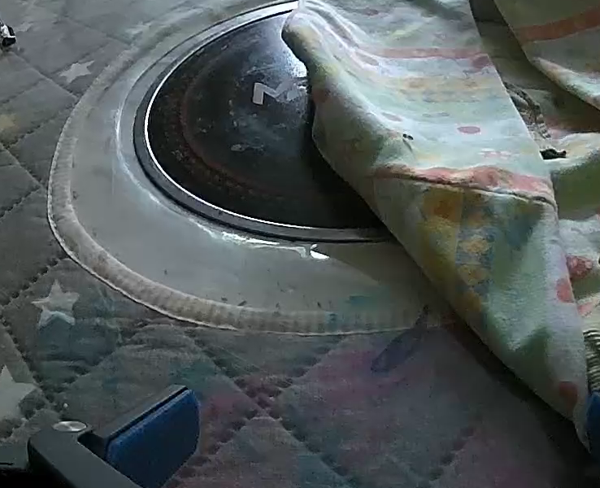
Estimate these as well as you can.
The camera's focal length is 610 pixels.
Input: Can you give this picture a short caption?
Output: Patterned cloth over a round black object
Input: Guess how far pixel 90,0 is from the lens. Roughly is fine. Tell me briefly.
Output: About 451 millimetres.
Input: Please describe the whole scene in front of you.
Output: A round, dark, shiny object with a pale rim around it lies on a grey quilted cover with white stars. A pale green cloth with pink and yellow patterns is draped over its right side. Part of a gripper with a blue pad shows at the lower left.
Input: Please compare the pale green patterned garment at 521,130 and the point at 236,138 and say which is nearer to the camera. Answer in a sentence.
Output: That's the pale green patterned garment.
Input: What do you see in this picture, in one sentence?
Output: A pale, colourfully patterned cloth partly covers a round black object with a pale border, resting on a star-patterned quilted cover.
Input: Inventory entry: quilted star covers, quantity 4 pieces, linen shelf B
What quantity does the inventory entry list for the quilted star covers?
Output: 4 pieces
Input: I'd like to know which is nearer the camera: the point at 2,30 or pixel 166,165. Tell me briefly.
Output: Pixel 166,165, I think.
